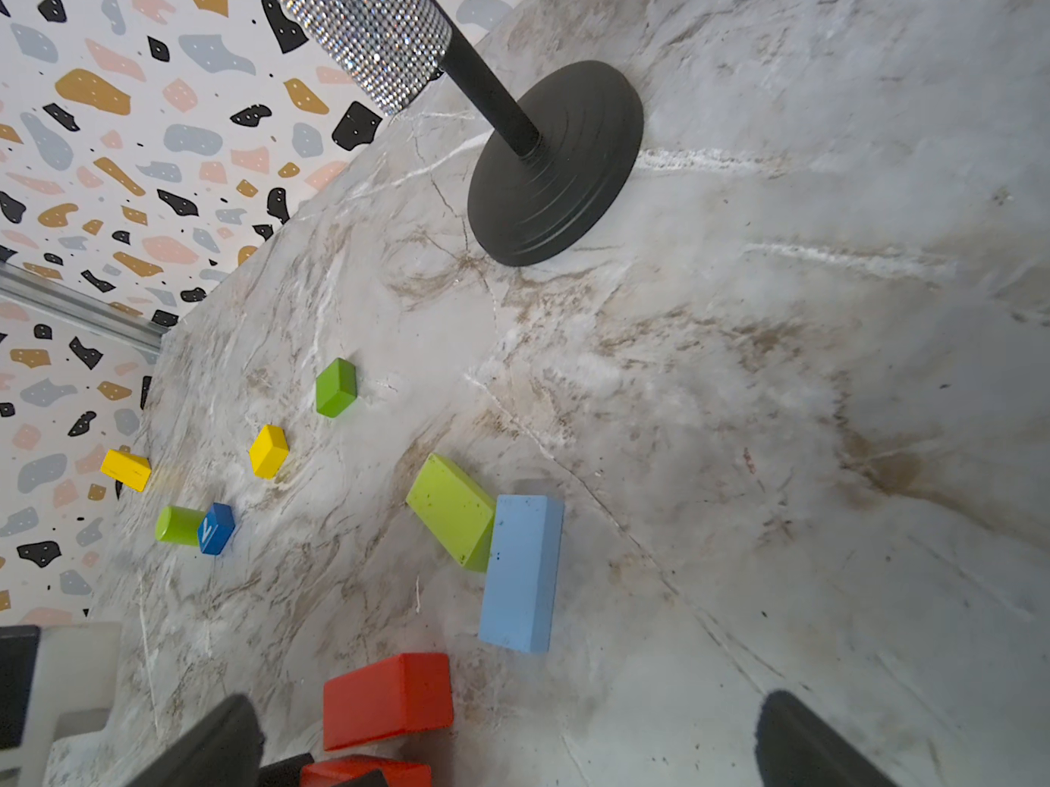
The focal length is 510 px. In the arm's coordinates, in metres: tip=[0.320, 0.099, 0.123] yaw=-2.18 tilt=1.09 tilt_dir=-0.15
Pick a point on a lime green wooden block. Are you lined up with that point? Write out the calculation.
Lime green wooden block: at (447, 497)
Where the gripper would land if lowered straight down: (712, 707)
Error right in the picture ≈ -0.112 m
Error up in the picture ≈ 0.088 m
Picture right, in the arm's axes = (cos(yaw), sin(yaw)) = (cos(-2.18), sin(-2.18)) = (-0.572, -0.820)
Picture up, in the arm's axes = (-sin(yaw), cos(yaw)) = (0.820, -0.572)
Move = error right * picture right + error up * picture up = -0.112 * (-0.572, -0.820) + 0.088 * (0.820, -0.572) = (0.136, 0.042) m
New position = tip + move = (0.320, 0.099) + (0.136, 0.042) = (0.456, 0.141) m
Distance to move = sqrt(0.136^2 + 0.042^2) = 0.142 m
Lined up (within 0.02 m)? 0.142 >= 0.02, so no
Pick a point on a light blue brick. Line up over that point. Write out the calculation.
Light blue brick: at (517, 605)
Where the gripper would land if lowered straight down: (712, 707)
Error right in the picture ≈ -0.070 m
Error up in the picture ≈ 0.035 m
Picture right, in the arm's axes = (cos(yaw), sin(yaw)) = (cos(-2.18), sin(-2.18)) = (-0.572, -0.820)
Picture up, in the arm's axes = (-sin(yaw), cos(yaw)) = (0.820, -0.572)
Move = error right * picture right + error up * picture up = -0.070 * (-0.572, -0.820) + 0.035 * (0.820, -0.572) = (0.069, 0.037) m
New position = tip + move = (0.320, 0.099) + (0.069, 0.037) = (0.389, 0.136) m
Distance to move = sqrt(0.069^2 + 0.037^2) = 0.078 m
Lined up to begin with (within 0.02 m)? 0.078 >= 0.02, so no
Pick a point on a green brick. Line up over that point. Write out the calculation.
Green brick: at (335, 390)
Where the gripper would land if lowered straight down: (712, 707)
Error right in the picture ≈ -0.226 m
Error up in the picture ≈ 0.186 m
Picture right, in the arm's axes = (cos(yaw), sin(yaw)) = (cos(-2.18), sin(-2.18)) = (-0.572, -0.820)
Picture up, in the arm's axes = (-sin(yaw), cos(yaw)) = (0.820, -0.572)
Move = error right * picture right + error up * picture up = -0.226 * (-0.572, -0.820) + 0.186 * (0.820, -0.572) = (0.282, 0.079) m
New position = tip + move = (0.320, 0.099) + (0.282, 0.079) = (0.602, 0.178) m
Distance to move = sqrt(0.282^2 + 0.079^2) = 0.293 m
Lined up to begin with (within 0.02 m)? 0.293 >= 0.02, so no
